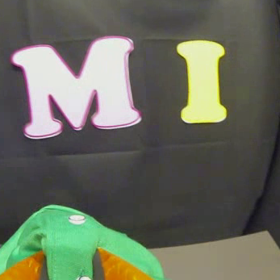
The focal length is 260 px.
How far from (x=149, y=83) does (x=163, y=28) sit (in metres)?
0.205

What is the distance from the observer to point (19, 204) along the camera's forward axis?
0.789 meters

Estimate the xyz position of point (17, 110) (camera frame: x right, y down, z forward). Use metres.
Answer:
(-0.355, -0.103, 0.710)

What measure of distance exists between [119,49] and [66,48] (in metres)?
0.156

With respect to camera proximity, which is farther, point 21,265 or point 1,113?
point 1,113

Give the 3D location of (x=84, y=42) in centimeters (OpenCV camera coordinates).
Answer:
(-14.8, -32.6, 70.8)

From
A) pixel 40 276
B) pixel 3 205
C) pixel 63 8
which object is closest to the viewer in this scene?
pixel 40 276

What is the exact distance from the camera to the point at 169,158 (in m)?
0.877

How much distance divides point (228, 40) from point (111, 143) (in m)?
0.556

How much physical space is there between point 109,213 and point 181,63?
617 mm

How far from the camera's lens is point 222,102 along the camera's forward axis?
86.0cm

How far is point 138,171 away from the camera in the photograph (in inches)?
33.93

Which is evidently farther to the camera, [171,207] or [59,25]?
[171,207]

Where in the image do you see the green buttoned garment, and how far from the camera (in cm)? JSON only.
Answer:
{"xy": [69, 236], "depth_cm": 13.8}

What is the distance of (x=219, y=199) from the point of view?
979 mm

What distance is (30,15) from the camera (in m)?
0.643

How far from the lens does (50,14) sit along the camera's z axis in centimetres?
65.7

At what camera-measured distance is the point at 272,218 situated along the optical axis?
3.205 ft
